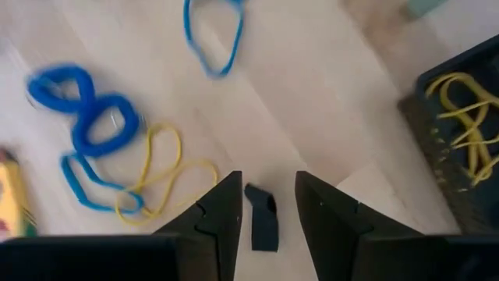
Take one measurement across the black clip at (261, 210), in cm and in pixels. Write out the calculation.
Physical span ≈ 4.9 cm
Edge pixels: (258, 187), (267, 251)
Apparent span = sqrt((267 - 258)^2 + (251 - 187)^2) = 65 px
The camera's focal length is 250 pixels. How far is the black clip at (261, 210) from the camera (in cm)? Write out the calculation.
Distance from the camera = focal length * physical span / apparent span = 250 * 4.9 / 65 = 18.8 cm
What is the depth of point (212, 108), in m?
0.203
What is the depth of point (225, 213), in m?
0.068
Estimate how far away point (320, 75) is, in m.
0.199
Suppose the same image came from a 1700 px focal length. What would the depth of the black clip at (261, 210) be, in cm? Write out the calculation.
Distance from the camera = focal length * physical span / apparent span = 1700 * 4.9 / 65 = 128.2 cm
